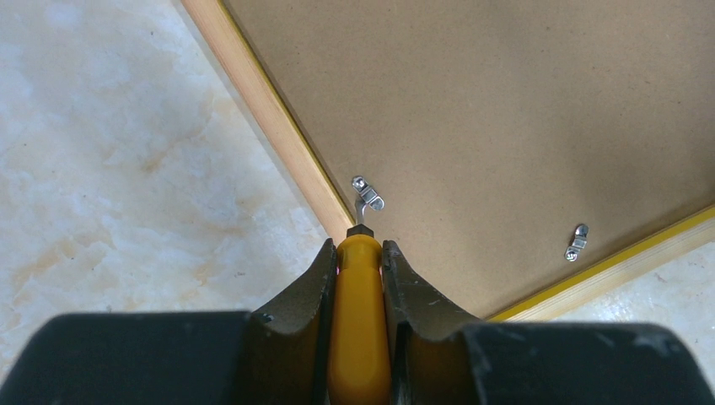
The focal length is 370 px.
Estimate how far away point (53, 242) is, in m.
0.218
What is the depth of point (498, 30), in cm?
18.7
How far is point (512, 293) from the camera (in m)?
0.227
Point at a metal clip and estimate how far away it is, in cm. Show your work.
Location: (582, 229)
Endpoints: (570, 260), (586, 225)
Size in pixels = sqrt((586 - 570)**2 + (260 - 225)**2) = 38 px
Actual size ~ 2.4 cm
Depth = focal length * actual size / size in pixels = 370 * 2.4 / 38 = 23.4 cm
